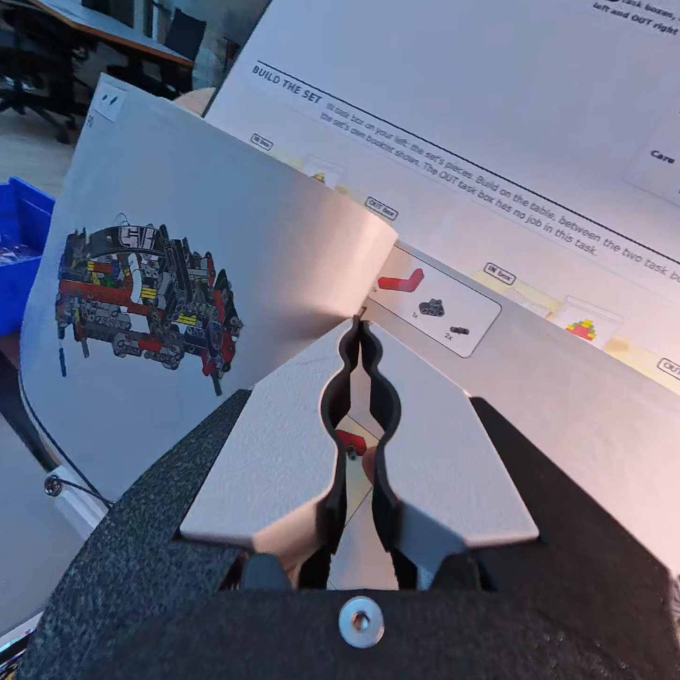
How far away from the viewer does the spot at pixel <310, 394> sit (centimeters)?
9.5 centimeters

How far away from the viewer does the spot at pixel <620, 136> sit (centimeters)?
14.4 centimeters

How far away from the viewer does the spot at pixel <455, 478> sit (centimeters)?
7.1 centimeters

How far away from the viewer does the spot at pixel <254, 420> sit (centimeters)?
8.8 centimeters

How far away from the viewer does the spot at pixel <196, 151> sit (centimeters)?
17.7 centimeters

